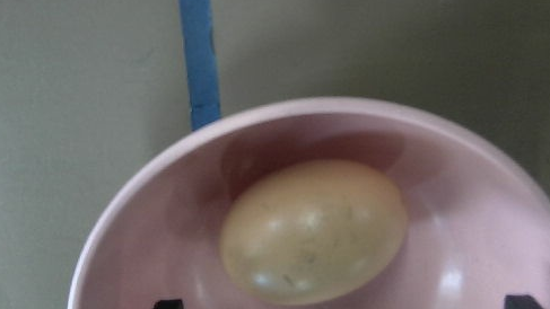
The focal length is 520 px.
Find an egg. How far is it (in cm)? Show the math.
Pixel: (316, 228)
Edges: (222, 262), (402, 202)
Apparent span = √((402 - 222)² + (262 - 202)²) = 190 px
Real span ≈ 5.9 cm
Distance from the camera = focal length · real span / apparent span = 520 · 5.9 / 190 = 16.1 cm
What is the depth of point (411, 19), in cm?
17.1
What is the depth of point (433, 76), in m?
0.175
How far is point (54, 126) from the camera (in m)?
0.177
